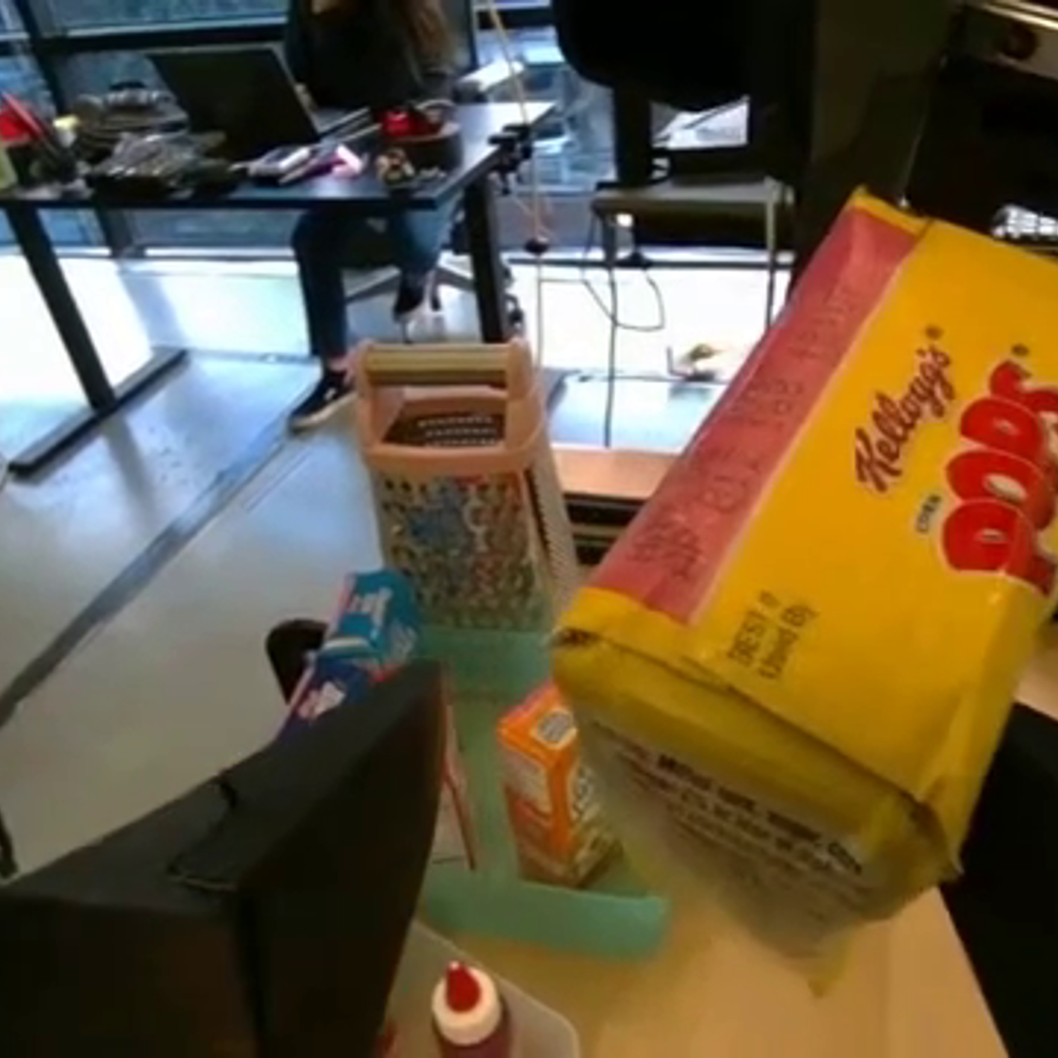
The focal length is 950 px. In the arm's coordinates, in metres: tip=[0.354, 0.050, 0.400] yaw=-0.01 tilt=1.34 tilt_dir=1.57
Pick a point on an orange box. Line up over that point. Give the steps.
Orange box: at (551, 780)
Where the gripper would land: (669, 704)
Error right in the picture ≈ -0.043 m
Error up in the picture ≈ 0.256 m (as if seen from straight overhead; perspective puts the point's pixel below the landing spot)
Picture right, in the arm's axes = (cos(yaw), sin(yaw)) = (cos(-0.01), sin(-0.01)) = (1.000, -0.010)
Picture up, in the arm's axes = (-sin(yaw), cos(yaw)) = (0.010, 1.000)
Move = error right · picture right + error up · picture up = -0.043 · (1.000, -0.010) + 0.256 · (0.010, 1.000) = (-0.040, 0.256) m
Goal = tip + move = (0.354, 0.050) + (-0.040, 0.256) = (0.314, 0.306) m
Length of the move = √((-0.040)² + 0.256²) = 0.259 m
Lined up to begin with (within 0.02 m)? 0.259 ≥ 0.02, so no
